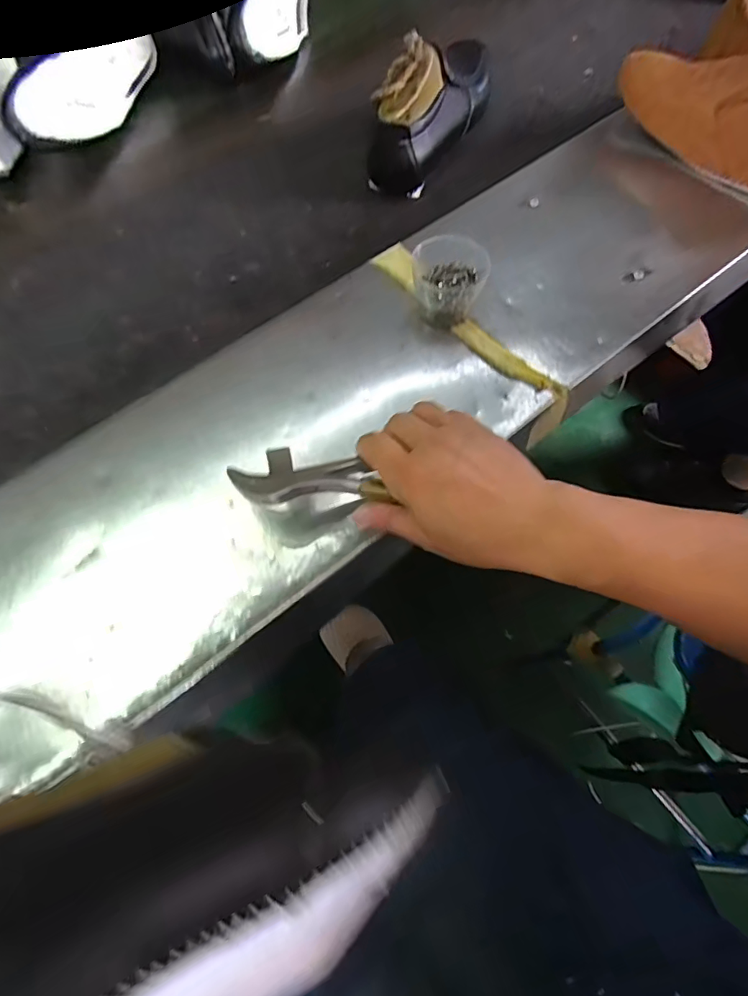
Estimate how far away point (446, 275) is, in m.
0.410
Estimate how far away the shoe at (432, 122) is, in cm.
56.9
